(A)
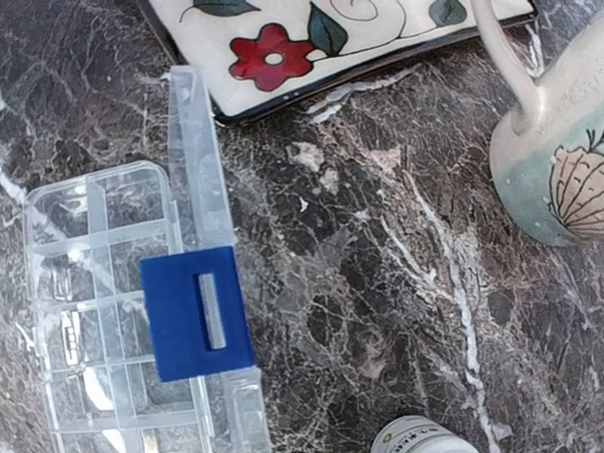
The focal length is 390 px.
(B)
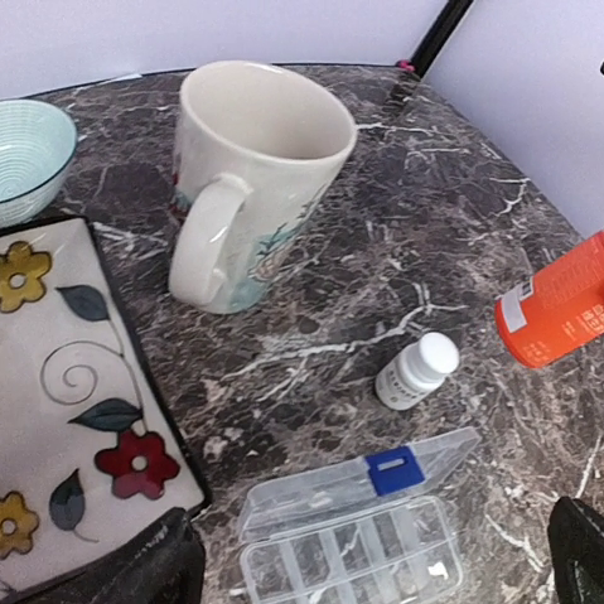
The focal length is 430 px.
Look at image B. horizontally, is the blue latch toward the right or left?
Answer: right
